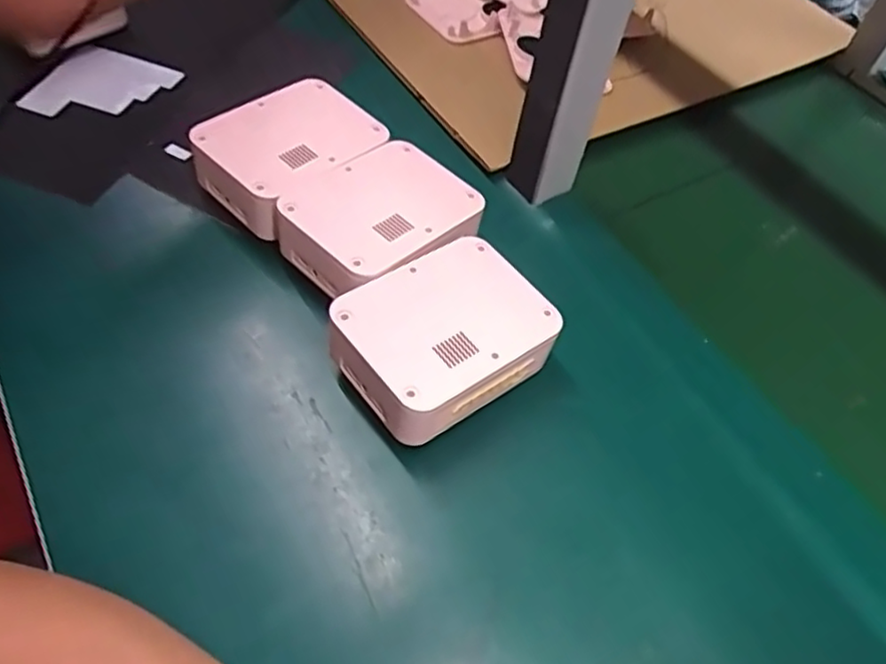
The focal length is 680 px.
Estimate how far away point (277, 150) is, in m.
0.507
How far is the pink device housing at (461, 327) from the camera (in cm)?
45.0
